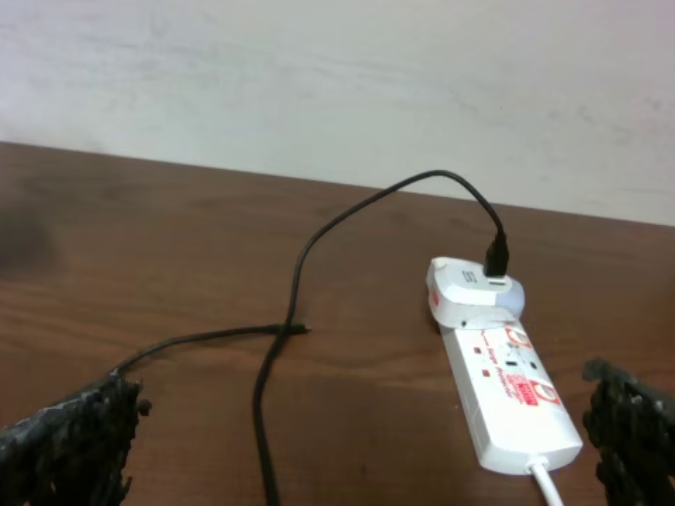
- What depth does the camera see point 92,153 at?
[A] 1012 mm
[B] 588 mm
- B
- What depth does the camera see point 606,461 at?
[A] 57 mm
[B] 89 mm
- B
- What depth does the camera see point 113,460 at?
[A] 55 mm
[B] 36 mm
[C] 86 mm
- C
